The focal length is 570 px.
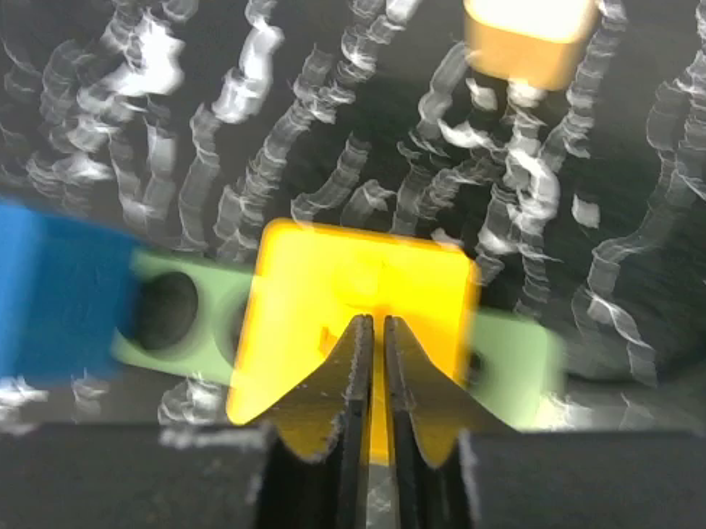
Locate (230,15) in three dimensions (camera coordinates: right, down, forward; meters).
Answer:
(-0.061, -0.125, 0.283)

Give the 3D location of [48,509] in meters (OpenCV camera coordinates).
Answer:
(-0.017, 0.014, 0.033)

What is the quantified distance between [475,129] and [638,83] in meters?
0.072

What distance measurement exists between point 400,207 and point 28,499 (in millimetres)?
225

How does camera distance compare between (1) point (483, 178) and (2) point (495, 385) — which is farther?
(1) point (483, 178)

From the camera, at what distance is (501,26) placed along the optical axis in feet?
0.687

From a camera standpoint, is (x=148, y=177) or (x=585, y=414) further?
(x=148, y=177)

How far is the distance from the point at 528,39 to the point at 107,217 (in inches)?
8.27

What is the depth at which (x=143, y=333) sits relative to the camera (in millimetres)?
238

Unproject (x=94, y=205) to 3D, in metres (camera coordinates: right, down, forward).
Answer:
(-0.127, -0.029, 0.286)

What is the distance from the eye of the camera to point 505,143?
24.5 centimetres

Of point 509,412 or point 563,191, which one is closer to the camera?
point 509,412

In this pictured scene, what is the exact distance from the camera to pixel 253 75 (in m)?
0.276

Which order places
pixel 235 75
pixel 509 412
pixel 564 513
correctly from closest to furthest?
pixel 564 513
pixel 509 412
pixel 235 75

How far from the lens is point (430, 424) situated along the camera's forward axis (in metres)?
0.081

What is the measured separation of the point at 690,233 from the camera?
0.733ft

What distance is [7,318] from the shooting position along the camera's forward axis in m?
0.183

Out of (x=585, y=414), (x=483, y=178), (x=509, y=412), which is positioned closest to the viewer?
(x=509, y=412)

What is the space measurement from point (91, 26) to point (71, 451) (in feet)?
1.055

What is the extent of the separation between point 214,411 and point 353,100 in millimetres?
155

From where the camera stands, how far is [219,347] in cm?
23.0

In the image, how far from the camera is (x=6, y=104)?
30.6cm

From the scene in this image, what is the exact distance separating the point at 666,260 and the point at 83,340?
23.4 centimetres
